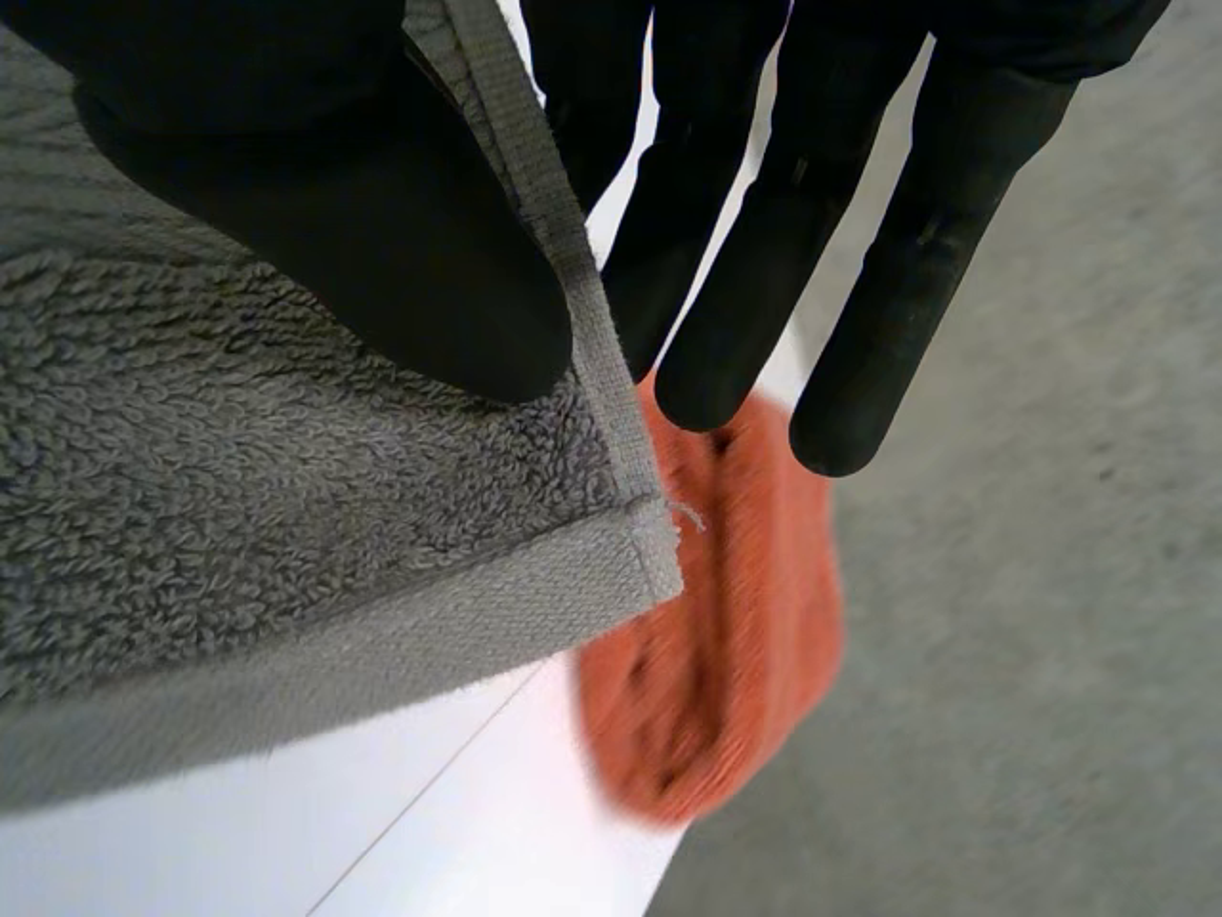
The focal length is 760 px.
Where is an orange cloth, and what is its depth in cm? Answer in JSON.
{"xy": [694, 692], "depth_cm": 29.1}
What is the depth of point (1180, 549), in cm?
56.7
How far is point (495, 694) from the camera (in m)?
0.254
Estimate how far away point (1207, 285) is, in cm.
50.7
